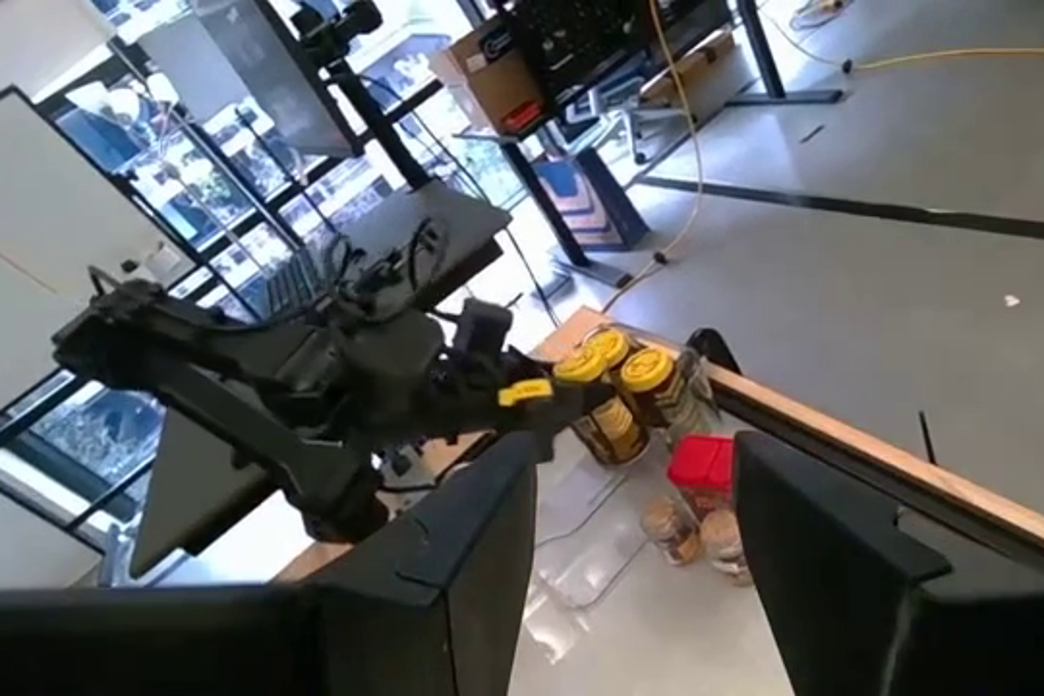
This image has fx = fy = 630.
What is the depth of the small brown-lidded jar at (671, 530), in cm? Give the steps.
Actual span ~ 6.4 cm
Edge pixels: (650, 503), (694, 559)
Span in the image = sqrt((694 - 650)**2 + (559 - 503)**2) = 71 px
Depth = focal length * actual span / span in the image = 630 * 6.4 / 71 = 56.8 cm
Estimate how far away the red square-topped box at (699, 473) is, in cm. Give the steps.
Actual span ~ 6.9 cm
Edge pixels: (699, 435), (699, 517)
Span in the image = 517 - 435 = 82 px
Depth = focal length * actual span / span in the image = 630 * 6.9 / 82 = 53.0 cm
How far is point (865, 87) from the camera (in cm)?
295.0
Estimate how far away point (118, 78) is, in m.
2.74
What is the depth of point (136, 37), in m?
2.75
